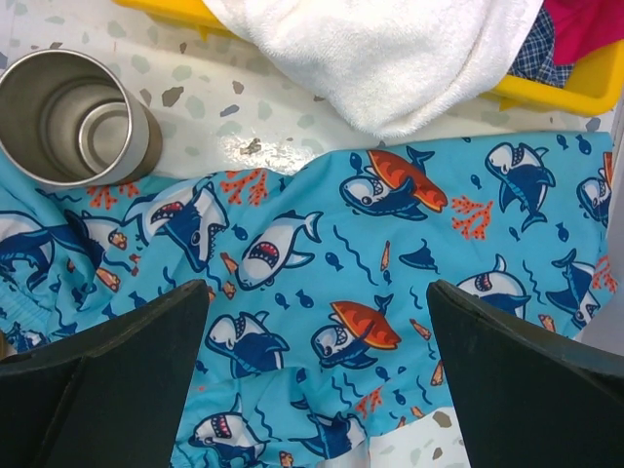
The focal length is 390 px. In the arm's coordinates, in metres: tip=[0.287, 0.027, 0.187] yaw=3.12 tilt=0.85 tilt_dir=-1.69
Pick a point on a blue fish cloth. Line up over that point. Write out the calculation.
Blue fish cloth: pixel (319, 258)
Going straight down, the gripper lands at: (297, 257)
Offset right in the image ~ 0.016 m
Offset up in the image ~ -0.002 m
Image right, in the arm's axes = (cos(yaw), sin(yaw)) = (cos(3.12), sin(3.12)) = (-1.000, 0.022)
Image up, in the arm's axes = (-sin(yaw), cos(yaw)) = (-0.022, -1.000)
Move = offset right * image right + offset up * image up = 0.016 * (-1.000, 0.022) + (-0.002) * (-0.022, -1.000) = (-0.016, 0.002) m
Target = tip + move = (0.287, 0.027) + (-0.016, 0.002) = (0.271, 0.029) m
Length of the move = sqrt((-0.016)**2 + 0.002**2) = 0.016 m
Lined up before moving (within 0.02 m)? 0.016 < 0.02, so yes
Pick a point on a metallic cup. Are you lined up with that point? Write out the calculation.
Metallic cup: pixel (74, 131)
Going straight down, the gripper lands at: (297, 257)
Offset right in the image ~ -0.166 m
Offset up in the image ~ 0.095 m
Image right, in the arm's axes = (cos(yaw), sin(yaw)) = (cos(3.12), sin(3.12)) = (-1.000, 0.022)
Image up, in the arm's axes = (-sin(yaw), cos(yaw)) = (-0.022, -1.000)
Move = offset right * image right + offset up * image up = -0.166 * (-1.000, 0.022) + 0.095 * (-0.022, -1.000) = (0.164, -0.099) m
Target = tip + move = (0.287, 0.027) + (0.164, -0.099) = (0.451, -0.072) m
Length of the move = sqrt(0.164**2 + (-0.099)**2) = 0.192 m
Lined up (within 0.02 m)? 0.192 >= 0.02, so no
